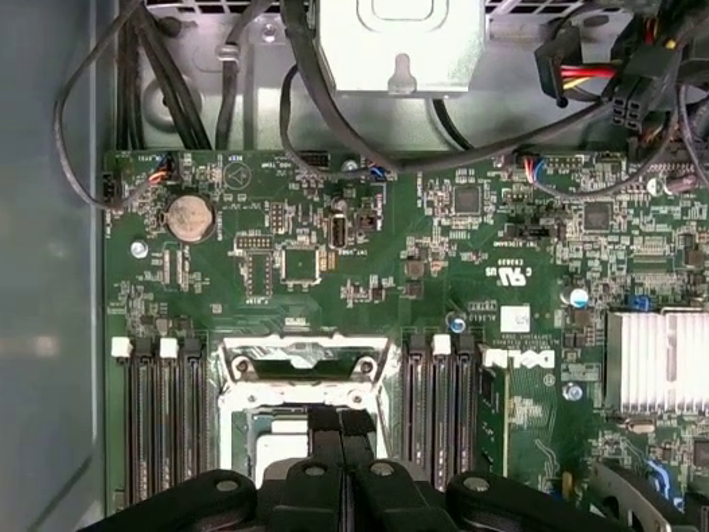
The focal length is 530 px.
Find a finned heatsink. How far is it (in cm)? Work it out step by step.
Location: (665, 357)
Edges: (665, 311), (665, 411)
Size in pixels = 411 - 311 = 100 px
Physical size ≈ 4.4 cm
Depth = focal length × physical size / size in pixels = 530 × 4.4 / 100 = 23.3 cm
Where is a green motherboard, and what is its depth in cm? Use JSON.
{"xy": [498, 310], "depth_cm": 23.8}
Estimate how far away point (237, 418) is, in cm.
23.9
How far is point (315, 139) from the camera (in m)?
0.249
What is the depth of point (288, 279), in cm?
23.9
